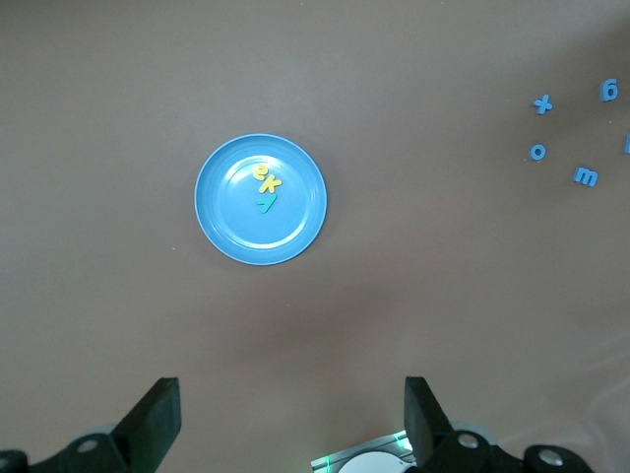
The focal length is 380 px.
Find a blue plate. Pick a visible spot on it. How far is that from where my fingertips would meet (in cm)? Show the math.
Where the fingertips would meet: at (294, 385), depth ≈ 16.4 cm
Blue plate: at (259, 189), depth ≈ 59.0 cm
Forward = object depth - fingertip depth = 59.0 - 16.4 = 42.6 cm
Right of the fingertips ≈ -8.0 cm
Down from the fingertips ≈ -14.1 cm
Straight-line distance = √(forward² + right² + down²) = √(42.6² + (-8.0)² + (-14.1)²) = 45.6 cm
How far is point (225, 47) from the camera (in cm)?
56.1
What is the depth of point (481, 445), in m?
0.101
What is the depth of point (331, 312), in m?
0.638
